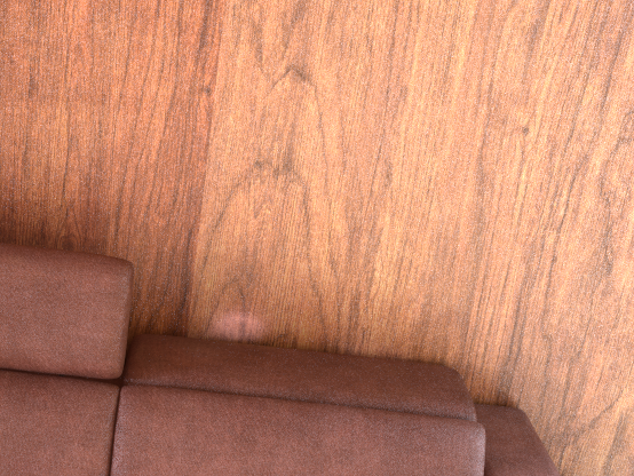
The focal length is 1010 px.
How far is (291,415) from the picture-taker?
5.68ft

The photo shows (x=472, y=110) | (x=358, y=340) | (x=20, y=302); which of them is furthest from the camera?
(x=358, y=340)

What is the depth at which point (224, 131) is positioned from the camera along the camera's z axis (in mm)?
1836

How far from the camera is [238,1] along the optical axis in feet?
5.79

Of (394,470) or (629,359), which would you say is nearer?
(394,470)

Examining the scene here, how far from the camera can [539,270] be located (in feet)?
6.48

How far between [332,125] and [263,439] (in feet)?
1.89

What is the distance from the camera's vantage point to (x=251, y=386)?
5.89 feet

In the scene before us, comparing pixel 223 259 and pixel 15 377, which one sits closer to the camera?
pixel 15 377

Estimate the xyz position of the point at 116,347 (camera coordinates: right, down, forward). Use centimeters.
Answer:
(-34, 19, 170)

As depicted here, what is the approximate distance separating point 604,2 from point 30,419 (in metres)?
1.22

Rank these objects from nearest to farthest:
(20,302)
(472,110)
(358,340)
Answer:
(20,302) → (472,110) → (358,340)

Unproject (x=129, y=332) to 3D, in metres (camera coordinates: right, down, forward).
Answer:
(-0.37, 0.18, 1.95)

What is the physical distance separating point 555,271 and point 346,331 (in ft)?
1.37

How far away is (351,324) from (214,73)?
21.8 inches

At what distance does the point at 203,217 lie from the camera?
1889mm

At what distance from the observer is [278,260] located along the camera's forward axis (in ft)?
6.33

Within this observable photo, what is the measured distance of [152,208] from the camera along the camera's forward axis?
1.87 metres

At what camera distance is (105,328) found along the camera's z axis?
169 centimetres

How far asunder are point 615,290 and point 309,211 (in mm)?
617

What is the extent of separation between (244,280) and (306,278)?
0.12 m

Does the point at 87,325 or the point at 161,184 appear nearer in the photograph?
the point at 87,325

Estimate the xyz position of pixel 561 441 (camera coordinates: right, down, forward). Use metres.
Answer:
(0.50, 0.42, 2.11)
